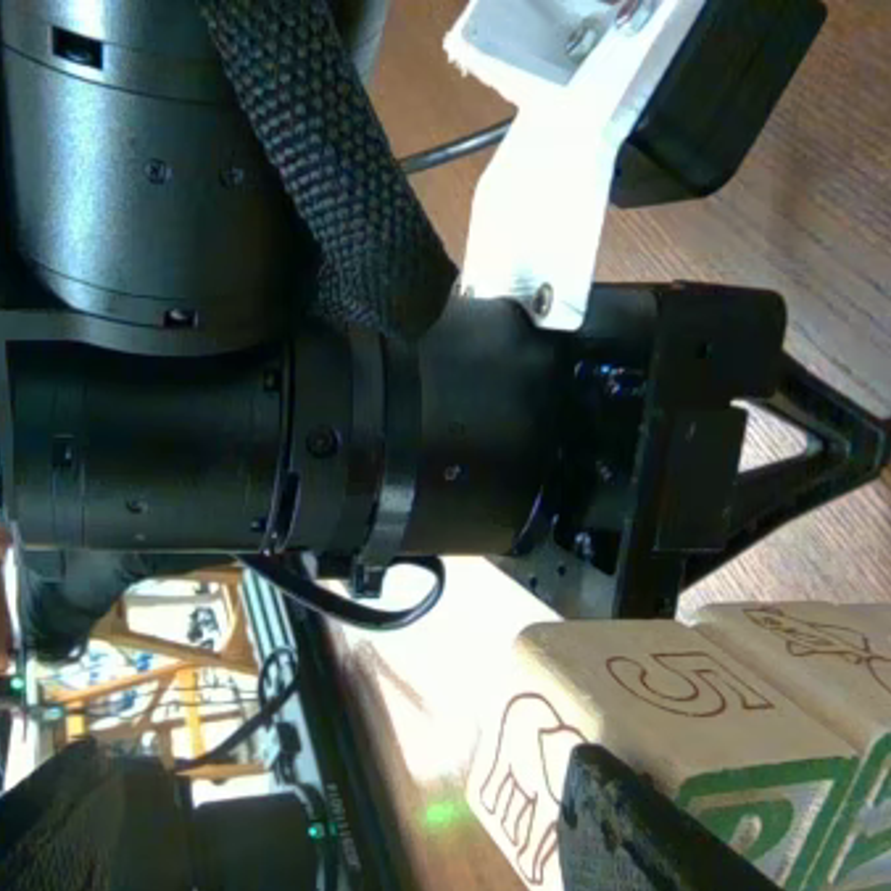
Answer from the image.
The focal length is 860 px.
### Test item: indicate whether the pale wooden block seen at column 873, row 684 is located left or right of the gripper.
Right, I think.

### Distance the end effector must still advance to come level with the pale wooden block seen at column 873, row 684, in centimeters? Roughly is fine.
It's 2 centimeters.

